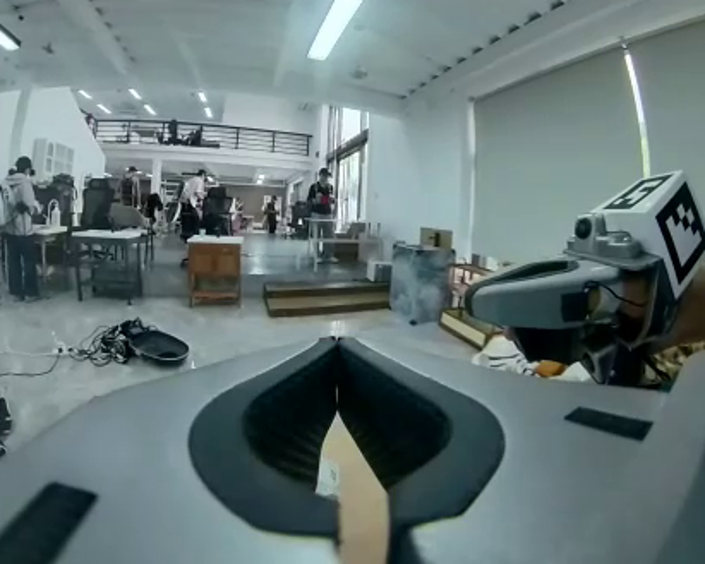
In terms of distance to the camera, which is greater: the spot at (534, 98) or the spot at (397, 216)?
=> spot at (397, 216)
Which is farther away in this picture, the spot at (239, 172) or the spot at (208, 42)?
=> spot at (239, 172)
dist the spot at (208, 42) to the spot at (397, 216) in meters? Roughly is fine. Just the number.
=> 3.5
